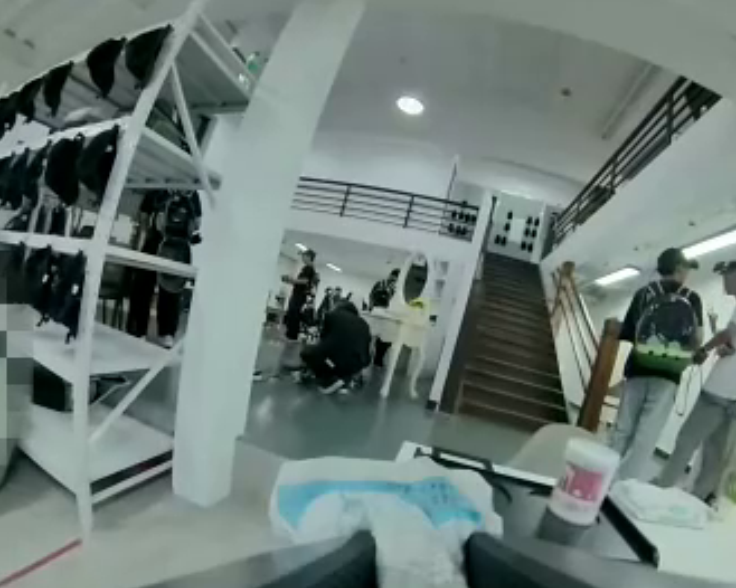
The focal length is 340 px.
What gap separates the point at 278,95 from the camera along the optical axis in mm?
1471

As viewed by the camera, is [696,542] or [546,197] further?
[546,197]

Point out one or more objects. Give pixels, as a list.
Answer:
- tissue packet (381, 510)

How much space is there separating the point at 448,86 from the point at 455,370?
19.547ft

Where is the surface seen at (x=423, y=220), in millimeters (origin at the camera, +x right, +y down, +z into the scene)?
(1256, -1730, 7836)

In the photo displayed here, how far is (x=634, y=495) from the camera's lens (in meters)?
0.406

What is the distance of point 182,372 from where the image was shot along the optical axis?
139.0 centimetres

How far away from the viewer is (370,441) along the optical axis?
72.39 inches

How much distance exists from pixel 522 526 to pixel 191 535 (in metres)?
1.424

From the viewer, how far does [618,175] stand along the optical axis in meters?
3.813

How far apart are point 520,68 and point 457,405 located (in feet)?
19.819

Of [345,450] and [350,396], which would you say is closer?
[345,450]

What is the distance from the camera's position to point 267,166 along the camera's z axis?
1.475 meters

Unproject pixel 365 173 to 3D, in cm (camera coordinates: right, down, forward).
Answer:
(-8.8, -284.6, 804.0)

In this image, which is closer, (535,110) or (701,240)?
(701,240)

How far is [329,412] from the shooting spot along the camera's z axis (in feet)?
7.417

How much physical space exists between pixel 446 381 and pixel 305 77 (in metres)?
2.551

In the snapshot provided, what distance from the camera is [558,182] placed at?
7366 mm
